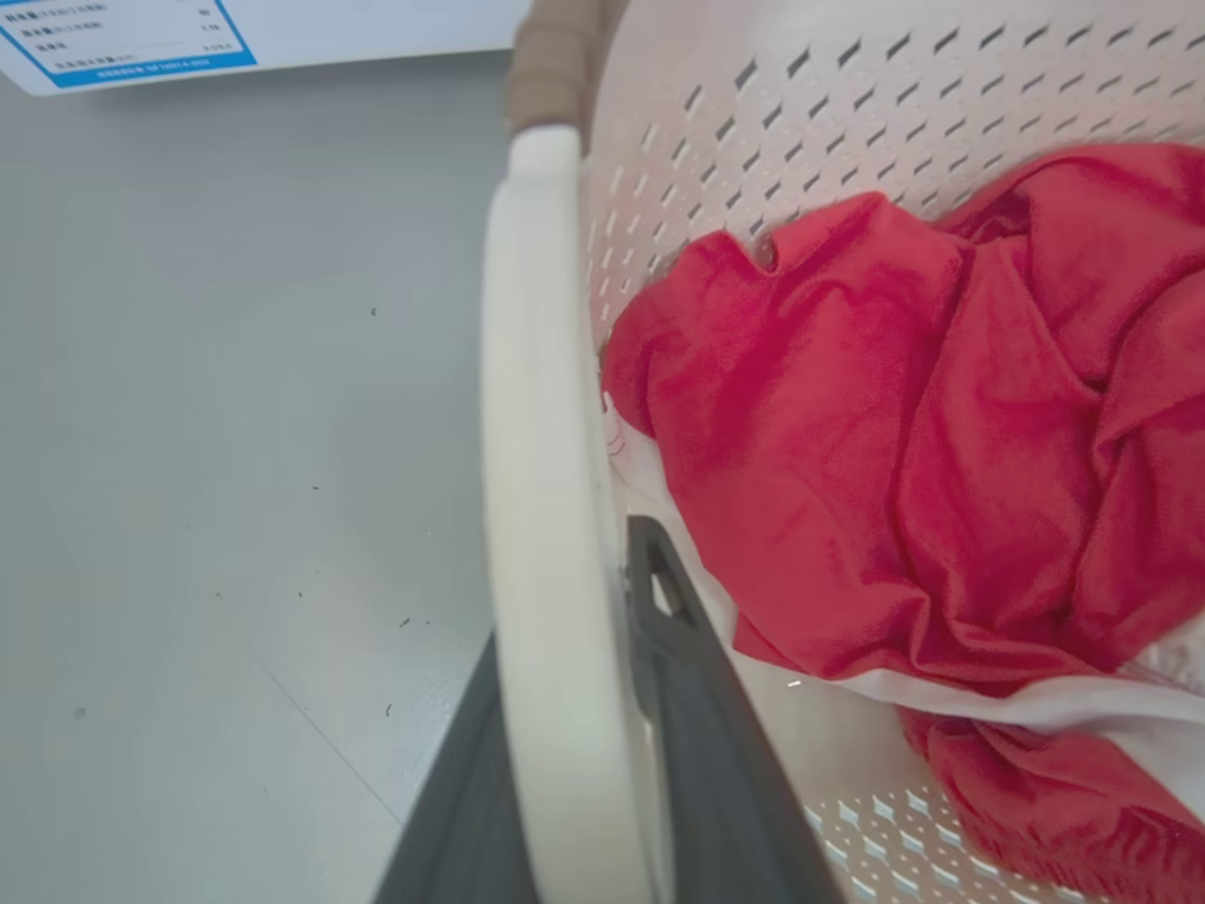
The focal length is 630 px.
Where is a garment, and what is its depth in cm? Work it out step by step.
Pixel: (994, 414)
Edge pixels: (922, 755), (1049, 156)
Apparent span = √((1049 − 922)² + (755 − 156)²) = 612 px
True span ≈ 19.0 cm
Depth = focal length × true span ÷ apparent span = 630 × 19.0 ÷ 612 = 19.6 cm
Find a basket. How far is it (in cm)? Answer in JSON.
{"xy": [784, 106], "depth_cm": 15.4}
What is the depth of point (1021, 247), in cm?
18.8
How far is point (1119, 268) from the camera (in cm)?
17.7
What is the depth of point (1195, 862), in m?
0.14
